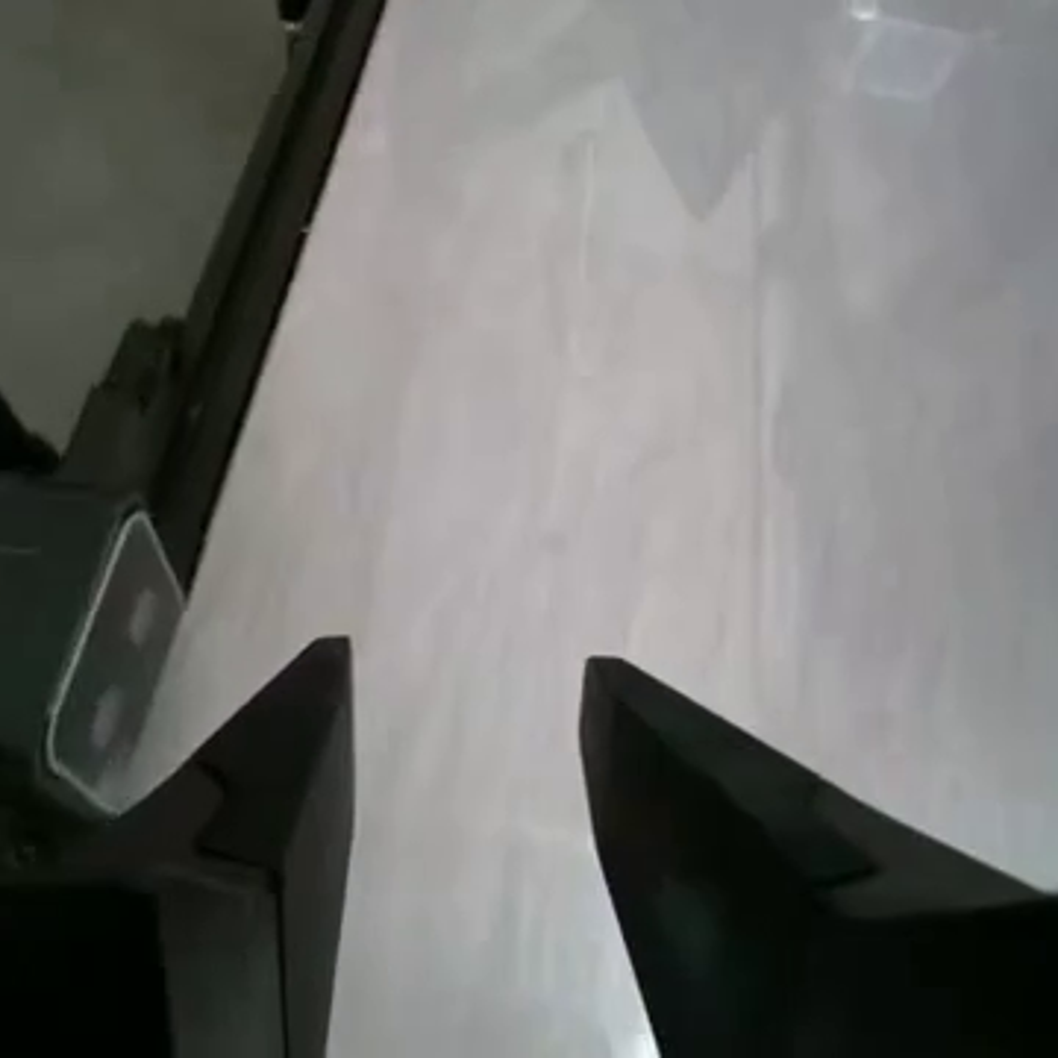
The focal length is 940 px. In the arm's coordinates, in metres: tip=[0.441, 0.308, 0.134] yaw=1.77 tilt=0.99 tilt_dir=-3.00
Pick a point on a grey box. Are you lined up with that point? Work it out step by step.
Grey box: pixel (51, 648)
Going straight down, the gripper lands at: (418, 889)
Gap right in the picture ≈ -0.059 m
Gap up in the picture ≈ 0.016 m
Picture right, in the arm's axes = (cos(yaw), sin(yaw)) = (cos(1.77), sin(1.77)) = (-0.198, 0.980)
Picture up, in the arm's axes = (-sin(yaw), cos(yaw)) = (-0.980, -0.198)
Move = gap right × picture right + gap up × picture up = -0.059 × (-0.198, 0.980) + 0.016 × (-0.980, -0.198) = (-0.004, -0.061) m
Goal = tip + move = (0.441, 0.308) + (-0.004, -0.061) = (0.437, 0.247) m
Distance to move = √((-0.004)² + (-0.061)²) = 0.061 m
Lined up (within 0.02 m)? 0.061 ≥ 0.02, so no
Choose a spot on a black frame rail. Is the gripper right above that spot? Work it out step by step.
Black frame rail: pixel (239, 324)
Going straight down, the gripper lands at: (418, 889)
Gap right in the picture ≈ -0.045 m
Gap up in the picture ≈ 0.122 m
Picture right, in the arm's axes = (cos(yaw), sin(yaw)) = (cos(1.77), sin(1.77)) = (-0.198, 0.980)
Picture up, in the arm's axes = (-sin(yaw), cos(yaw)) = (-0.980, -0.198)
Move = gap right × picture right + gap up × picture up = -0.045 × (-0.198, 0.980) + 0.122 × (-0.980, -0.198) = (-0.111, -0.068) m
Goal = tip + move = (0.441, 0.308) + (-0.111, -0.068) = (0.330, 0.240) m
Distance to move = √((-0.111)² + (-0.068)²) = 0.130 m
Lined up (within 0.02 m)? 0.130 ≥ 0.02, so no
